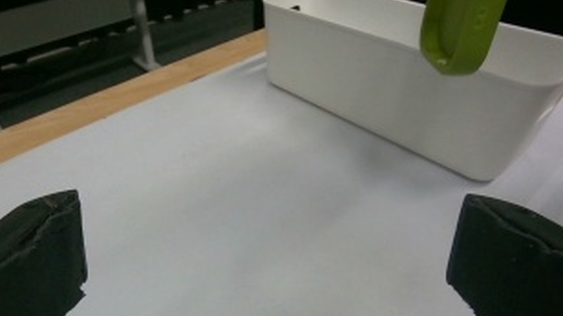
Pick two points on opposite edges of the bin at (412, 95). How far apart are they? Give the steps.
Real span ≈ 26.0 cm
Edges: (266, 48), (547, 115)
Span in the image = √((547 - 266)² + (115 - 48)²) = 289 px
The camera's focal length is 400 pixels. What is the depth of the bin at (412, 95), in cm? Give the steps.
Distance from the camera = focal length × real span / span in the image = 400 × 26.0 / 289 = 36.0 cm
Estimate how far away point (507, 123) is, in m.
0.286
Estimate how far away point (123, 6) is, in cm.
170.9
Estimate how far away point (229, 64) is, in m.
0.551
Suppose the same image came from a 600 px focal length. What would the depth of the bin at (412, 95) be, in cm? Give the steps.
Distance from the camera = focal length × real span / span in the image = 600 × 26.0 / 289 = 54.0 cm
